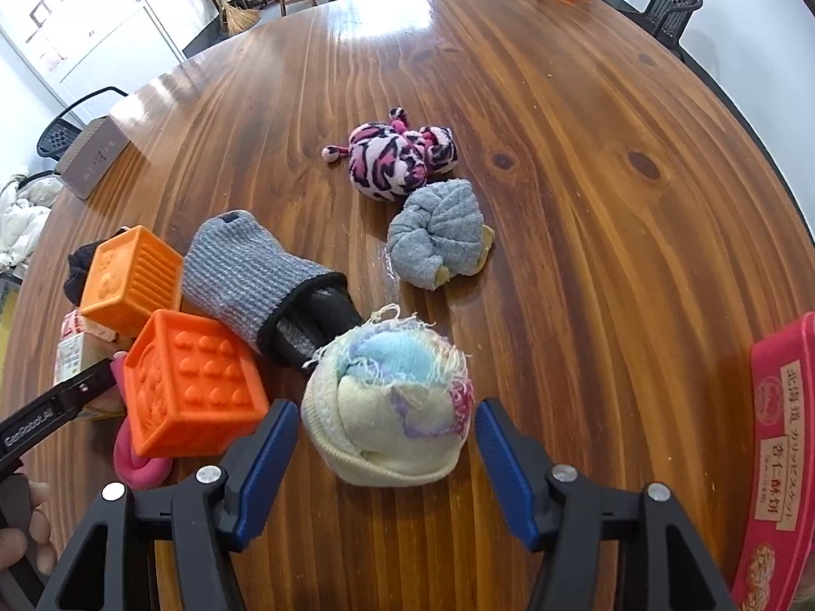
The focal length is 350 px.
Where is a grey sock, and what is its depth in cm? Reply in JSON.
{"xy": [248, 280], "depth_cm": 14.2}
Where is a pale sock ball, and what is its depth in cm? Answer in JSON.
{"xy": [390, 410], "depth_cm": 10.6}
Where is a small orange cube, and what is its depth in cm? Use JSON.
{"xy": [194, 382], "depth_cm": 12.6}
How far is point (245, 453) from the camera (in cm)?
8.4
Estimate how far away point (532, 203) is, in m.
0.185
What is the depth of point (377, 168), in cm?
16.7
